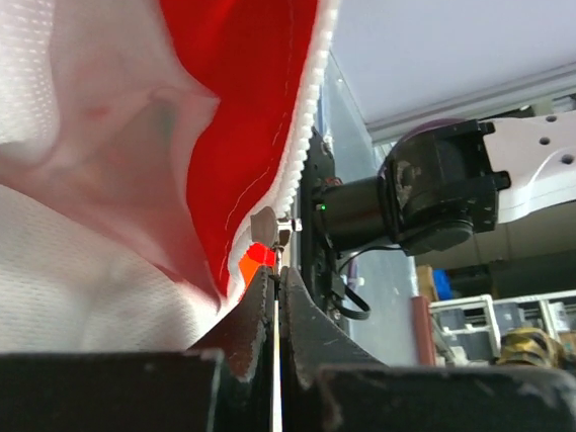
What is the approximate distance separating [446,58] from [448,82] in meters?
0.049

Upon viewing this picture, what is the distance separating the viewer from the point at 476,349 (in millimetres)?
3131

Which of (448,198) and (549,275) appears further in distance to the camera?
(549,275)

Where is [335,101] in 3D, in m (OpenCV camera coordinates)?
(0.061, -0.148, 0.571)

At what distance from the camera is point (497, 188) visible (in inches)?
12.19

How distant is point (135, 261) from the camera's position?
138mm

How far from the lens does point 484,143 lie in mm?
324

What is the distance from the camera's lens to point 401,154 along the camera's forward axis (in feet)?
1.150

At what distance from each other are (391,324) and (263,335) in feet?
1.776

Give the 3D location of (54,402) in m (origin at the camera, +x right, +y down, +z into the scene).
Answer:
(-0.017, 0.013, 0.031)

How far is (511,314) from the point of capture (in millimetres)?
3474

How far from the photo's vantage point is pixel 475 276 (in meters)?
4.209

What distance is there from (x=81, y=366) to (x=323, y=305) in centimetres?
33.2

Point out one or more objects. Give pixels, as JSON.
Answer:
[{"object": "small metal zipper slider", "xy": [266, 225]}]

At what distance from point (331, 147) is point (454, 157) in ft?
0.629

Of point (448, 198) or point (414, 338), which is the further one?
point (414, 338)

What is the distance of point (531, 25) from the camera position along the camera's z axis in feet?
1.947

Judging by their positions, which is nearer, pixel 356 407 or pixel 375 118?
pixel 356 407
